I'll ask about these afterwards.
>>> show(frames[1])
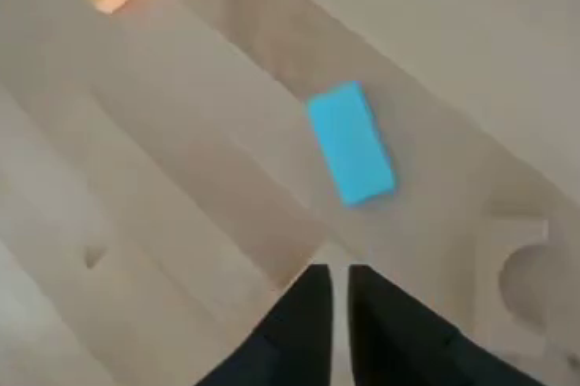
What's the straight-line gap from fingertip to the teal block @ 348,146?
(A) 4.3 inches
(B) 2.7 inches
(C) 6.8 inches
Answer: (C) 6.8 inches
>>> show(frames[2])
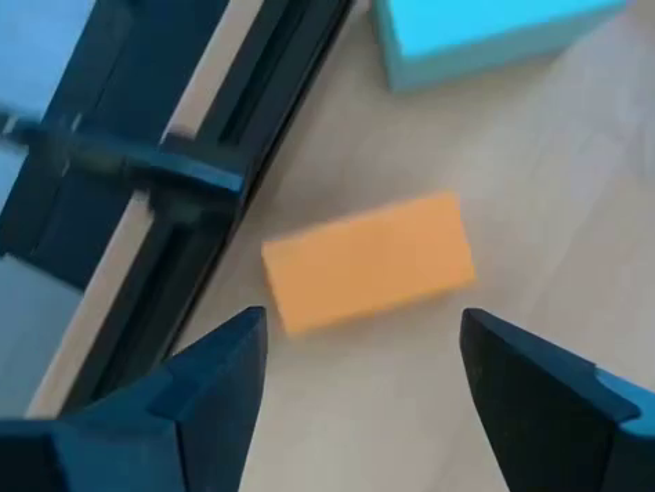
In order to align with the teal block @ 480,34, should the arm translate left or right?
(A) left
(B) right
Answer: (B) right
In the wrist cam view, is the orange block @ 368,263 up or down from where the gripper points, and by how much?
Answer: up 0.2 inches
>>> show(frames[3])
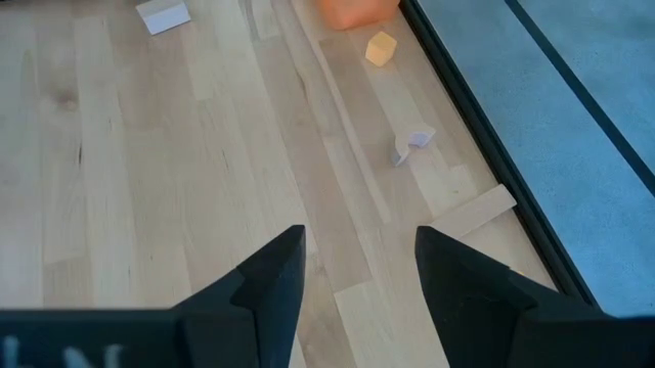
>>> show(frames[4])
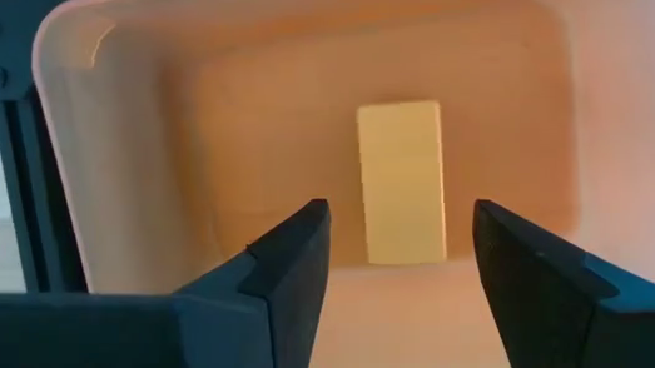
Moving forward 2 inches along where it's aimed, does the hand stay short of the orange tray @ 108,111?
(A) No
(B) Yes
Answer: (A) No
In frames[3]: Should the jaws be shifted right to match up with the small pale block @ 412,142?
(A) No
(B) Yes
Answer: (B) Yes
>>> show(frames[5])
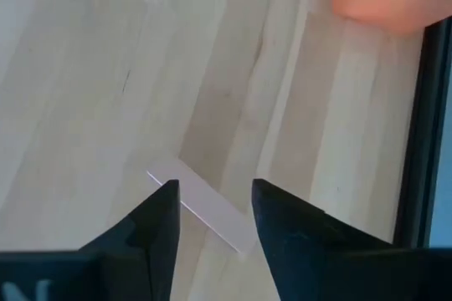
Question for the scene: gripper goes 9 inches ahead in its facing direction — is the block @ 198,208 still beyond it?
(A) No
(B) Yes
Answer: (A) No
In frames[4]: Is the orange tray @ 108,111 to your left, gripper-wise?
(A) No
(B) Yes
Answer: (B) Yes
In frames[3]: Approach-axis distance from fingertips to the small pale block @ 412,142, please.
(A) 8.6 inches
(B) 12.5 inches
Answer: (B) 12.5 inches
